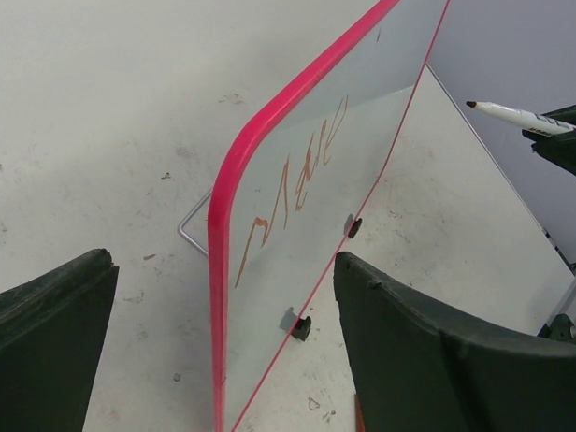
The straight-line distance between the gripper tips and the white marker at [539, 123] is 219 mm.
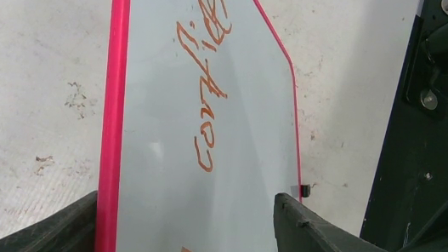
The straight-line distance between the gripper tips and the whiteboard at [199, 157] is 47 mm.
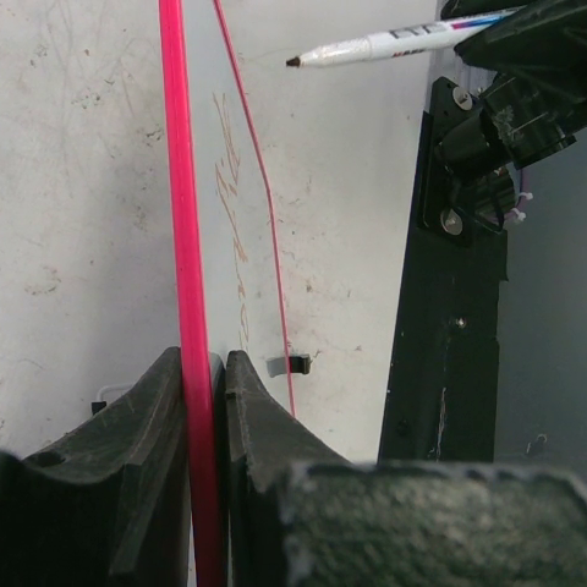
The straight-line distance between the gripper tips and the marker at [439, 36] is 164 mm.
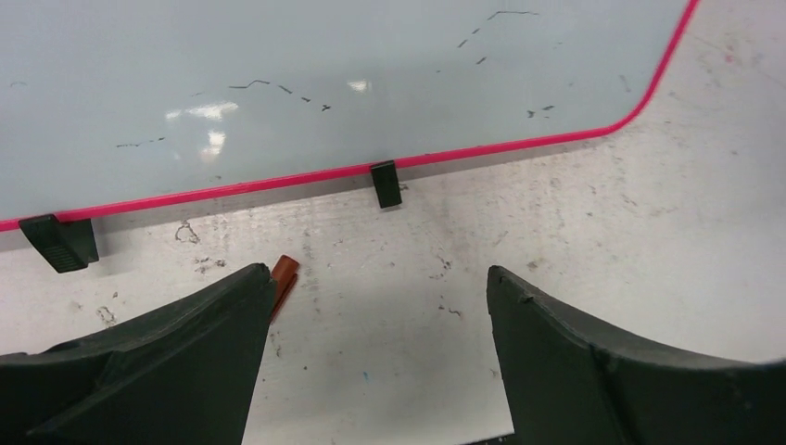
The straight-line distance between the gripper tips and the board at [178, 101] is 108 mm.
